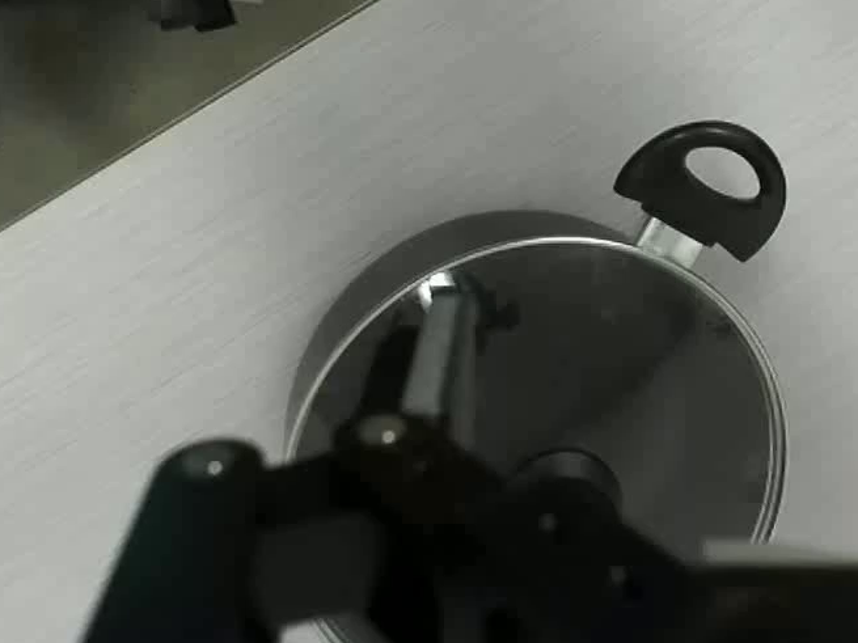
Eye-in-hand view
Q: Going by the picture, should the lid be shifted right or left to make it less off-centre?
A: Left.
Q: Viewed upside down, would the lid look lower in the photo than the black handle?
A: No.
